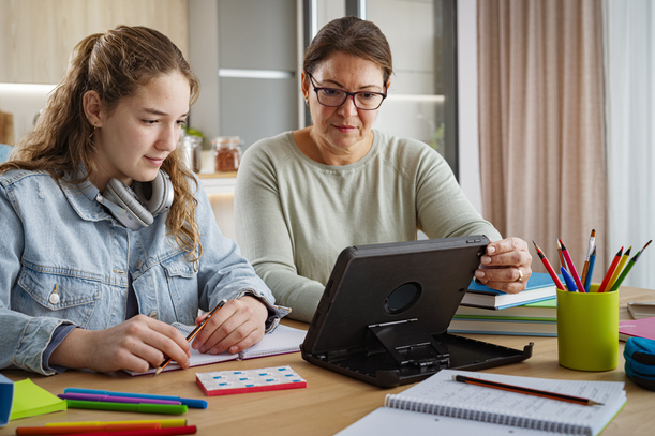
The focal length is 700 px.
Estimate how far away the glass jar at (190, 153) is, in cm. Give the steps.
Edge pixels: (195, 135), (194, 172)
Actual span across the line of sight ≈ 15.9 cm
Apparent span = √((195 − 194)² + (172 − 135)²) = 37 px
Distance from the camera = focal length × actual span ÷ apparent span = 700 × 15.9 ÷ 37 = 300.8 cm
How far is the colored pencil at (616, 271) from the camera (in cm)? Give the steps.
Edge pixels: (630, 246), (606, 291)
Actual span across the line of sight ≈ 7.1 cm
Apparent span = √((630 − 606)² + (291 − 246)²) = 51 px
Distance from the camera = focal length × actual span ÷ apparent span = 700 × 7.1 ÷ 51 = 97.5 cm
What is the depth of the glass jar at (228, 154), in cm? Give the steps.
Edge pixels: (225, 136), (225, 172)
Actual span across the line of sight ≈ 15.4 cm
Apparent span = 172 − 136 = 36 px
Distance from the camera = focal length × actual span ÷ apparent span = 700 × 15.4 ÷ 36 = 299.4 cm
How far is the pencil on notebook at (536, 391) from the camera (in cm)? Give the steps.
Edge pixels: (452, 376), (603, 404)
Actual span across the line of sight ≈ 18.4 cm
Apparent span = √((603 − 452)² + (404 − 376)²) = 154 px
Distance from the camera = focal length × actual span ÷ apparent span = 700 × 18.4 ÷ 154 = 83.6 cm
